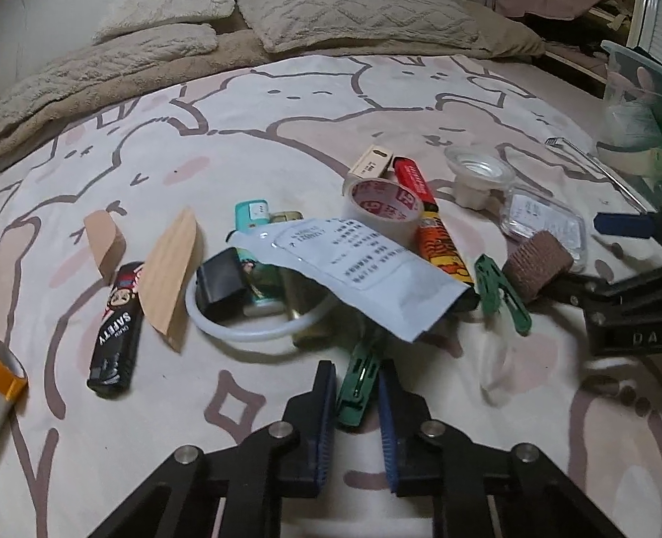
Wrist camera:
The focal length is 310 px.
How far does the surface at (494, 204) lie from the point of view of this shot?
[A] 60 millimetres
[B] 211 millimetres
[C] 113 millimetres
B
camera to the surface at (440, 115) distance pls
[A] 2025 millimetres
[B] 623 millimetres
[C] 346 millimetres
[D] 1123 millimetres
C
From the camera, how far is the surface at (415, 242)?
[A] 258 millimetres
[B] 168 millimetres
B
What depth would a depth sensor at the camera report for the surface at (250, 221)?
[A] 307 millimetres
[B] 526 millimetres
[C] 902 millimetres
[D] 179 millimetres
D
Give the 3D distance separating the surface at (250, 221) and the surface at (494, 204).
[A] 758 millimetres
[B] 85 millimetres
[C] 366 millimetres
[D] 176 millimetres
D
